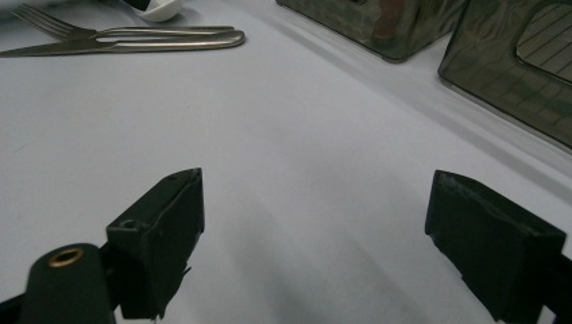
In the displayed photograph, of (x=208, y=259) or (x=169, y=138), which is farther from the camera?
(x=169, y=138)

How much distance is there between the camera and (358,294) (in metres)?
0.117

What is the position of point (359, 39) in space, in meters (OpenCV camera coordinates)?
(0.055, -0.091, 0.219)

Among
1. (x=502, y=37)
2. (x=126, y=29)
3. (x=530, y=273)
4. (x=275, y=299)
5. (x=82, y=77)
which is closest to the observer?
(x=530, y=273)

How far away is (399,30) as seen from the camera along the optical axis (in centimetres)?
19.1

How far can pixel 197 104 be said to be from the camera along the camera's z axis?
198mm

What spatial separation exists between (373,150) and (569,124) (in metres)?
0.094

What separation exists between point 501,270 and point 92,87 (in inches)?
10.35

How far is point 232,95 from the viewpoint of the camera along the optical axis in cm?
20.1

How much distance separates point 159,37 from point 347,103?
18.1cm

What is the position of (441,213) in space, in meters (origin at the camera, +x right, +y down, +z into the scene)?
(0.046, 0.015, 0.087)

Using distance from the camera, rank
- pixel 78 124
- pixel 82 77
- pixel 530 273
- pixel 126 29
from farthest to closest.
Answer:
1. pixel 126 29
2. pixel 82 77
3. pixel 78 124
4. pixel 530 273

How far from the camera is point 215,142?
0.175 m

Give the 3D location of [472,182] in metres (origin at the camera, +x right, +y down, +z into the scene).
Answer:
(0.051, 0.006, 0.080)

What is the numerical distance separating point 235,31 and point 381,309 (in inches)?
8.86

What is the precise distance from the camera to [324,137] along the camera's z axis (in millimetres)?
171

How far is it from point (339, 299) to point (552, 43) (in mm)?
148

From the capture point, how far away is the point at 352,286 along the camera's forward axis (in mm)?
119

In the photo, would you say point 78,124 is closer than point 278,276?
No

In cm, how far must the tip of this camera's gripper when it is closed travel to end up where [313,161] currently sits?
4.9

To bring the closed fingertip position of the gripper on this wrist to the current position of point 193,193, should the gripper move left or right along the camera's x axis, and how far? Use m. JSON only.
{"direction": "left", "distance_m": 0.035}

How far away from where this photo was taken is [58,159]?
0.177 m

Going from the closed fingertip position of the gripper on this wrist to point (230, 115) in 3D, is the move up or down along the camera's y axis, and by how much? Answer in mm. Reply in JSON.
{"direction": "up", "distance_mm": 36}

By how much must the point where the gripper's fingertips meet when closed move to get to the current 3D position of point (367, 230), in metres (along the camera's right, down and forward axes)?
(0.029, 0.025, 0.021)

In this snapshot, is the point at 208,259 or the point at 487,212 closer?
the point at 487,212

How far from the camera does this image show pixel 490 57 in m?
0.157
